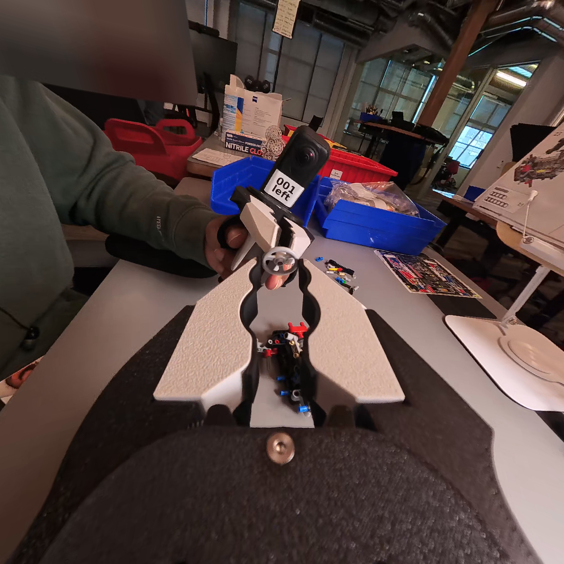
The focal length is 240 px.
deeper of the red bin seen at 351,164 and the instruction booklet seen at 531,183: red bin
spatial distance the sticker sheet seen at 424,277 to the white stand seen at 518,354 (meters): 0.218
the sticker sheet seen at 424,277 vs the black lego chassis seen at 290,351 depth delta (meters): 0.285
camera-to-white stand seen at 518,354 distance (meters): 0.381
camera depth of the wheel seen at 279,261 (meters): 0.139
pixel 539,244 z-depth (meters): 0.335
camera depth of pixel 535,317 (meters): 1.520
